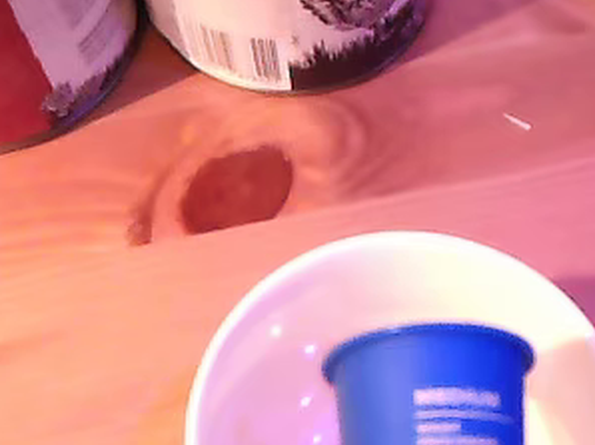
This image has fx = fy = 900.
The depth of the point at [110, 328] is 0.260 metres.
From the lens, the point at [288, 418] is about 0.196 metres away.
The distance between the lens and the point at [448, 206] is 0.274 metres.
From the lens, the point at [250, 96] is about 0.297 metres away.
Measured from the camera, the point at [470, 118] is 0.290 metres away.
